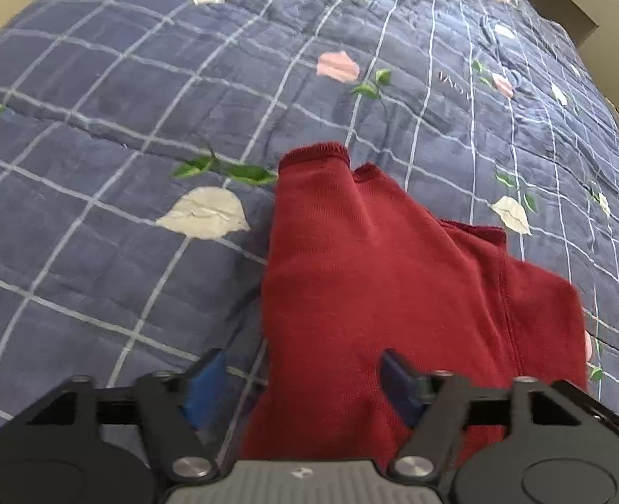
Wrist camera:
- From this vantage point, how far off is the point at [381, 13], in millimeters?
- 428 millimeters.
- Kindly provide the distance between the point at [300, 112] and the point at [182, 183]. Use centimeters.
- 11.6 centimeters.
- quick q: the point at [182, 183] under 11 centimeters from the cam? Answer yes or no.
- No.
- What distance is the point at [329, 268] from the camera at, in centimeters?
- 17.7 centimeters.
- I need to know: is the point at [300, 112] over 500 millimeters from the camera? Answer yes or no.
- No.
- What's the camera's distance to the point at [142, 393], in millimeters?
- 83 millimeters.
